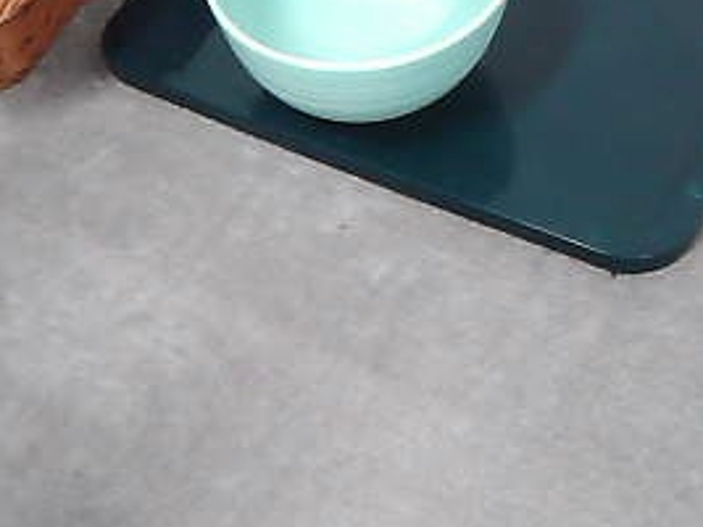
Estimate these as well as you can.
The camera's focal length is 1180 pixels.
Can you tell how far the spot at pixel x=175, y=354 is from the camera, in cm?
The camera is 43.4 cm from the spot at pixel x=175, y=354.
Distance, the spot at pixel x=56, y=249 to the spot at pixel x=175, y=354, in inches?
I get 2.9 in.
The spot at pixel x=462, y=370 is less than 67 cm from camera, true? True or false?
True
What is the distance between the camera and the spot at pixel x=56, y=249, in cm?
About 46.8 cm.
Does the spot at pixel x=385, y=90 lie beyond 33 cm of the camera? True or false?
True
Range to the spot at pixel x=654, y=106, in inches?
The camera is 19.0 in from the spot at pixel x=654, y=106.
